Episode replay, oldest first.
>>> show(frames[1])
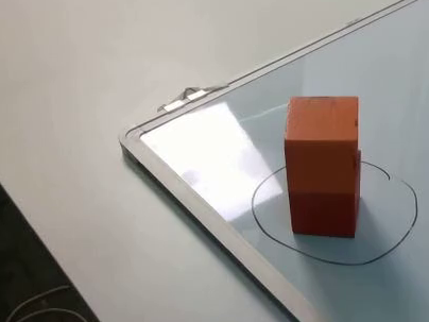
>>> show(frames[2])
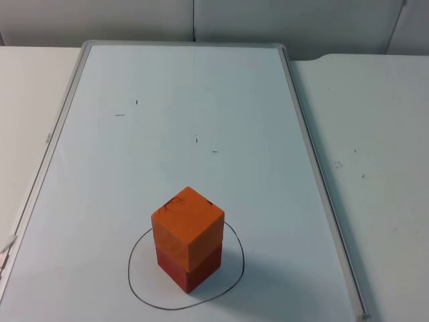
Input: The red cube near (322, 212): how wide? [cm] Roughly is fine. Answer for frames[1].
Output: The real-world width of the red cube near (322, 212) is close to 5 cm.
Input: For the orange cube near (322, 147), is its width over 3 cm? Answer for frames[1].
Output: yep
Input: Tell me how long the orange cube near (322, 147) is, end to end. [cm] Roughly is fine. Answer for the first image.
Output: The longest measurement of the orange cube near (322, 147) is around 11 cm.
